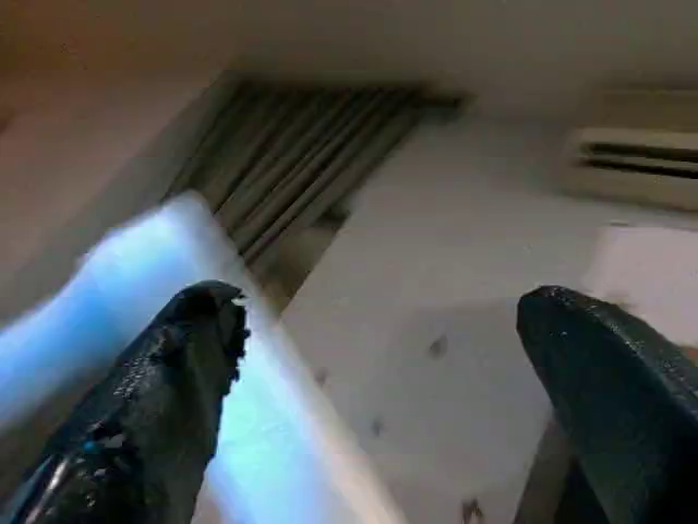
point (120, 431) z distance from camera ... 5.7 cm
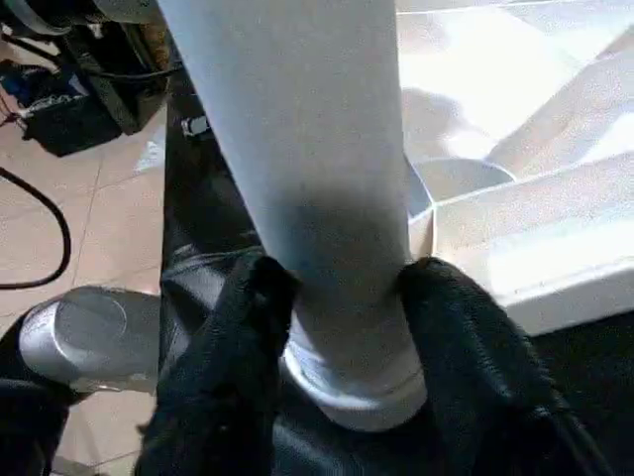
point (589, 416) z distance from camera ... 14.4 cm
